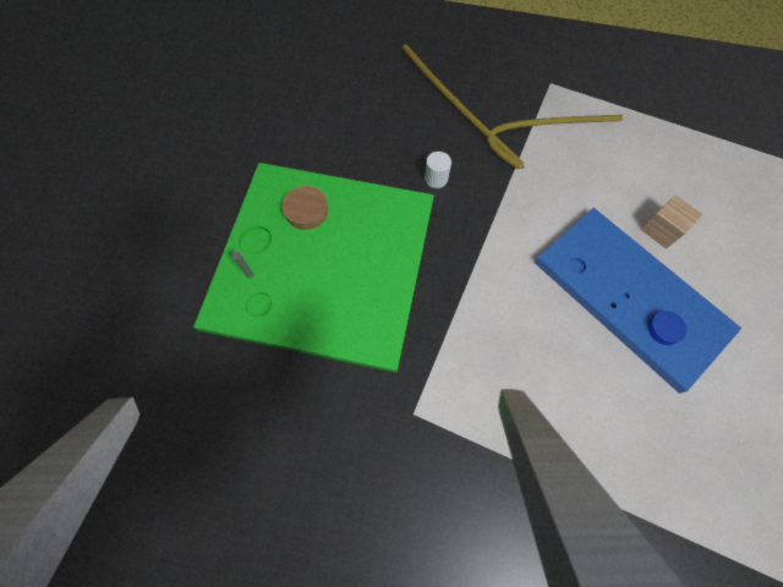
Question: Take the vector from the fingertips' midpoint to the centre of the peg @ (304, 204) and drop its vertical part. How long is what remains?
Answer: 214 millimetres

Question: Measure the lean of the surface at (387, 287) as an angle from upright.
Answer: 90°

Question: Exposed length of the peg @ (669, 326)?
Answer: 8 millimetres

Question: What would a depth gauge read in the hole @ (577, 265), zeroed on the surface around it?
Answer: 4 millimetres

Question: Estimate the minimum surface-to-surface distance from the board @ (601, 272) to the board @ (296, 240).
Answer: 102 millimetres

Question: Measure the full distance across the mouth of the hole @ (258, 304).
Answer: 23 millimetres

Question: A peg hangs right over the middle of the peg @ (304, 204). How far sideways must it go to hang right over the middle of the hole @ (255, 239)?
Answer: 54 millimetres

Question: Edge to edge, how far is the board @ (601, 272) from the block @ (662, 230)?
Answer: 23 millimetres

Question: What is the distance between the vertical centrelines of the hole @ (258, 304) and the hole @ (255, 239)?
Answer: 63 millimetres

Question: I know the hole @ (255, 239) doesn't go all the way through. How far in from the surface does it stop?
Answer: 7 millimetres

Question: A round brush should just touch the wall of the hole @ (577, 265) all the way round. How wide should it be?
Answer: 16 millimetres

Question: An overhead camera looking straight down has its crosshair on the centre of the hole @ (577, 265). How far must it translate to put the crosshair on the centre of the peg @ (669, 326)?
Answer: 86 millimetres

